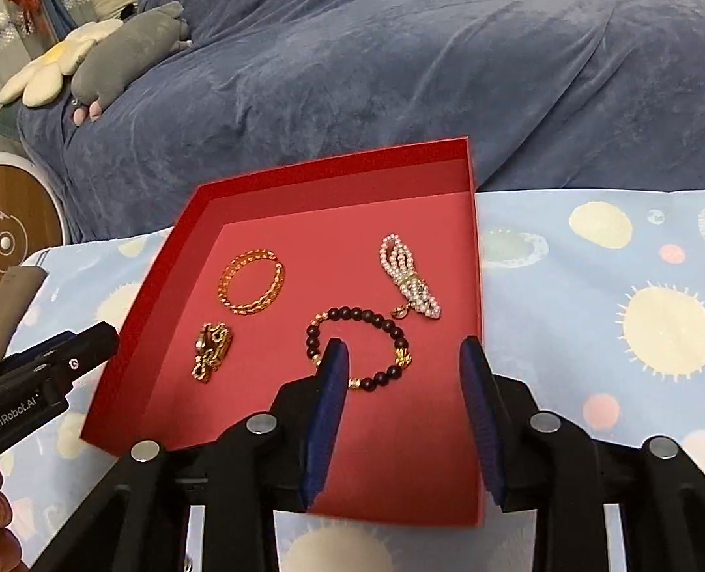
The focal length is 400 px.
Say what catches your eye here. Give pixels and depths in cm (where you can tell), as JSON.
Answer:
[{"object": "gold watch", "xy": [212, 349], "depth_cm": 26.7}, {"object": "red tray", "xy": [155, 302], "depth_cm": 28.7}, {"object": "gold open bangle", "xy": [251, 281]}, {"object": "pearl bracelet", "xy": [409, 286]}, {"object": "blue-grey throw", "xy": [468, 16], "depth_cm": 55.6}, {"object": "dark bead bracelet", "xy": [360, 345]}]

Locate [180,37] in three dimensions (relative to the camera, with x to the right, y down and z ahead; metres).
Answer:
(-0.590, -0.777, 1.034)

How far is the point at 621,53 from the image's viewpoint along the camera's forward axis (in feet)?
1.536

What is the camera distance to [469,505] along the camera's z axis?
168mm

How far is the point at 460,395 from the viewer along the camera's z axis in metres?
0.203

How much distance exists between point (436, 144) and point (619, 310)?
168 millimetres

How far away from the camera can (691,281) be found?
188mm

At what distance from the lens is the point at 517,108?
0.578 m

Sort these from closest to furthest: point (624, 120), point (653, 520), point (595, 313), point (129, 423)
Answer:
1. point (653, 520)
2. point (595, 313)
3. point (129, 423)
4. point (624, 120)

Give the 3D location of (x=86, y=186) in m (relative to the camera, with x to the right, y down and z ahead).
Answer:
(-0.795, -0.262, 0.966)

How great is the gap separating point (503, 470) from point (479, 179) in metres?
0.667

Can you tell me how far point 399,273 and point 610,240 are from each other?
0.147 metres

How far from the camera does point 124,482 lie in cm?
6.5

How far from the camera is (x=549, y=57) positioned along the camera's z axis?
0.514 m

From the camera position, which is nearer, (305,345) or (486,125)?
(305,345)

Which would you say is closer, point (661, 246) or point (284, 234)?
point (661, 246)

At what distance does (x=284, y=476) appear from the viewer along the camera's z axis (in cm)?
7.4

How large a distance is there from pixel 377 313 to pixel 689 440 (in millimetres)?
202
